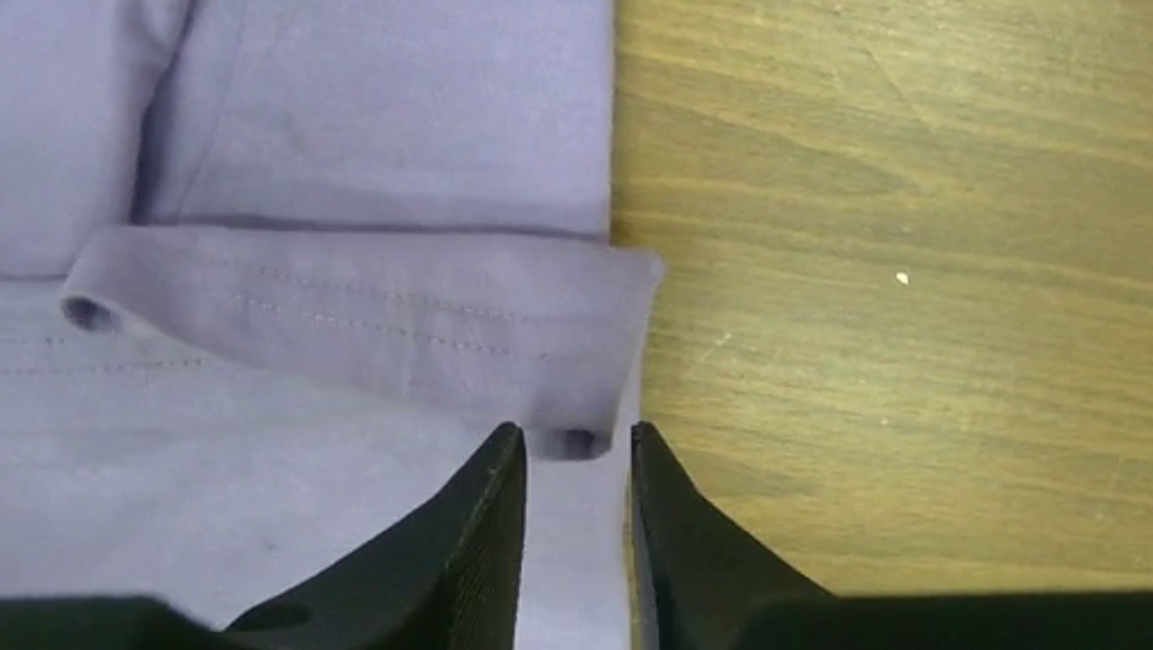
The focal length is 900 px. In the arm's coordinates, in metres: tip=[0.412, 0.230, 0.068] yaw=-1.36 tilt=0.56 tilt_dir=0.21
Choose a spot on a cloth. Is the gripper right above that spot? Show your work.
Cloth: at (245, 46)
Spot straight below the gripper: (576, 406)
Offset right in the picture ≈ -0.064 m
Offset up in the picture ≈ 0.063 m
Picture right, in the arm's axes = (cos(yaw), sin(yaw)) = (cos(-1.36), sin(-1.36)) = (0.209, -0.978)
Picture up, in the arm's axes = (-sin(yaw), cos(yaw)) = (0.978, 0.209)
Move = offset right × picture right + offset up × picture up = -0.064 × (0.209, -0.978) + 0.063 × (0.978, 0.209) = (0.048, 0.076) m
Target = tip + move = (0.412, 0.230) + (0.048, 0.076) = (0.460, 0.306) m
Length of the move = √(0.048² + 0.076²) = 0.090 m
Lined up (within 0.02 m)? 0.090 ≥ 0.02, so no
